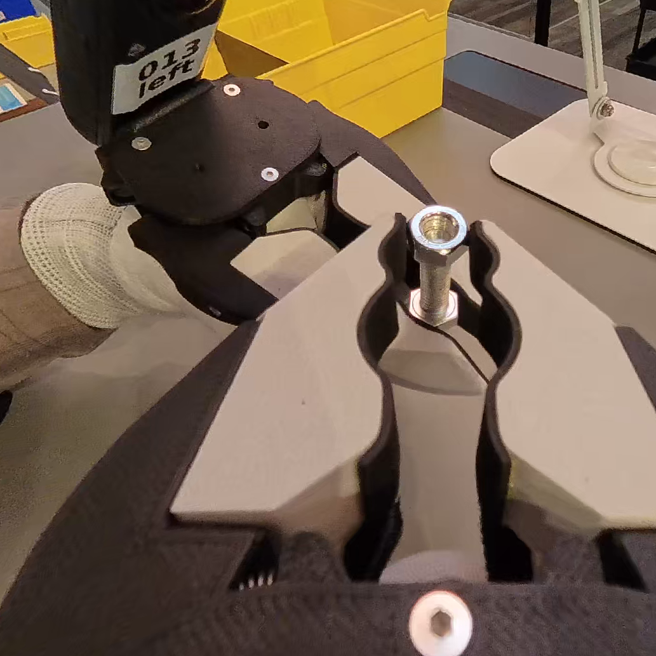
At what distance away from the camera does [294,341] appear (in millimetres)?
94

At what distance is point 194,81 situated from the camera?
197mm

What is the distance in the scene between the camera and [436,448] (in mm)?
268

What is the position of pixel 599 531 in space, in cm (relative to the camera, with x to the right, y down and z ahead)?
(3.4, 2.5, 6.0)

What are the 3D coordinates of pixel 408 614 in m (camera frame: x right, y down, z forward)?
(0.009, 0.028, 0.053)

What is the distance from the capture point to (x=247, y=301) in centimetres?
16.8

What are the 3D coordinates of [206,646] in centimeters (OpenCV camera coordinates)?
(-1.0, 2.9, 5.5)

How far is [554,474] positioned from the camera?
0.066 metres

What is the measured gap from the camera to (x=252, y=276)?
172 mm

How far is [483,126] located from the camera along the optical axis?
1.489 feet

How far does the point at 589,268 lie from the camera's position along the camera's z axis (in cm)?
31.7

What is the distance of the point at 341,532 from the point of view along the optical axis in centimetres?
7.6
